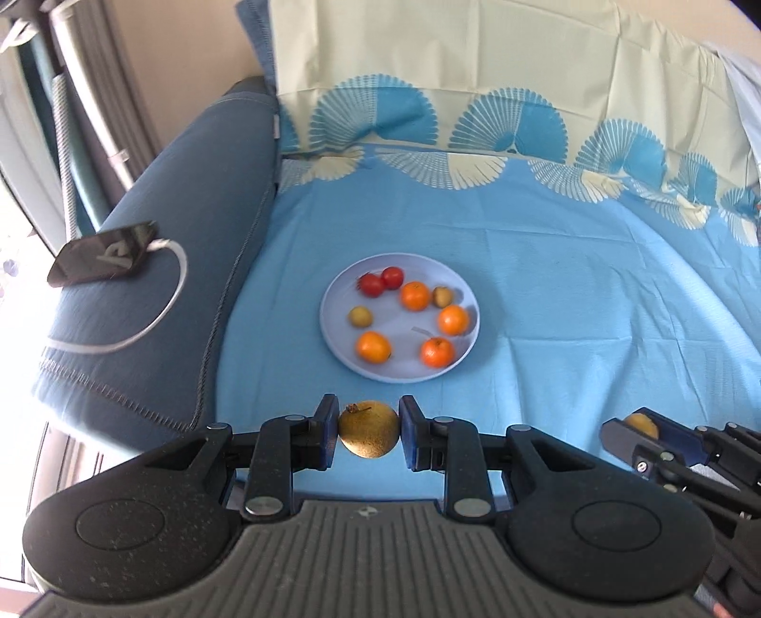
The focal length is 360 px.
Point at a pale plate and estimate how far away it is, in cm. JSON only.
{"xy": [395, 323], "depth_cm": 44.7}
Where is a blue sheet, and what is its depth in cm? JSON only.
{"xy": [611, 310], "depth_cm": 44.5}
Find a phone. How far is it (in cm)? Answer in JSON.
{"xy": [109, 254], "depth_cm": 30.7}
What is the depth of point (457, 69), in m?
0.541
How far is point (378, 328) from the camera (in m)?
0.443
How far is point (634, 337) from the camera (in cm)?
41.1
